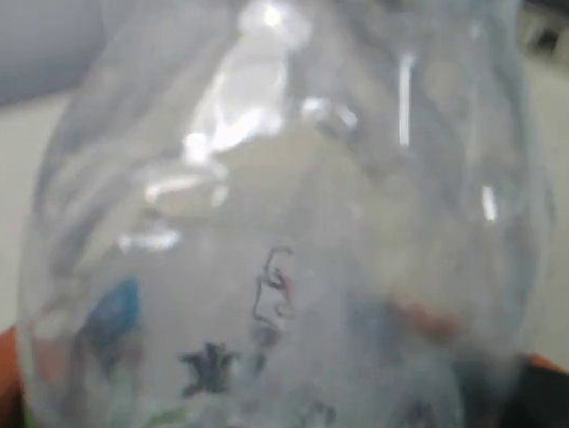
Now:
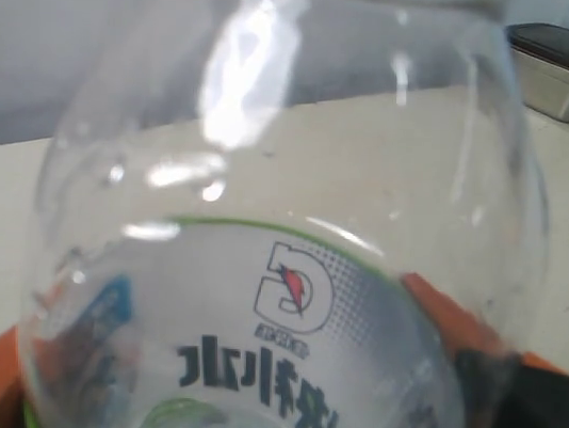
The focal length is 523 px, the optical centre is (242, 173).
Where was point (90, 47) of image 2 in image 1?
[53, 9]
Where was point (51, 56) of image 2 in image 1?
[17, 23]
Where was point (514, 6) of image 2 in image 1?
out of view
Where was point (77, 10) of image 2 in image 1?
out of view
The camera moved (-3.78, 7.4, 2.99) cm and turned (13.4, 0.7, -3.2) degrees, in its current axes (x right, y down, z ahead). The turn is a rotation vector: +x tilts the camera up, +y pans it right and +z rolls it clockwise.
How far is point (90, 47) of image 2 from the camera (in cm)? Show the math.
In image 1: (53, 9)
Lens distortion: small
With the camera's turn undone = (53, 9) rotated by (-13.4, -0.7, 3.2) degrees = (60, 126)
Shift in y = 126 − 47 = 79 px
Pixels from centre = 126 − 173 = -47 px
Depth = (focal length × move down − pixels from centre × move ahead) ÷ shift = (523 × 7.4 − (-47) × 2.99) ÷ 79 = (3870.2 − (-140.53)) ÷ 79 = 4010.73 ÷ 79 = 50.8 cm
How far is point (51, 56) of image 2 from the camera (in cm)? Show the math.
In image 1: (17, 23)
Lens distortion: small
With the camera's turn undone = (17, 23) rotated by (-13.4, -0.7, 3.2) degrees = (24, 137)
Shift in y = 137 − 56 = 81 px
Pixels from centre = 137 − 173 = -36 px
Depth = (focal length × move down − pixels from centre × move ahead) ÷ shift = (523 × 7.4 − (-36) × 2.99) ÷ 81 = (3870.2 − (-107.64)) ÷ 81 = 3977.84 ÷ 81 = 49.1 cm
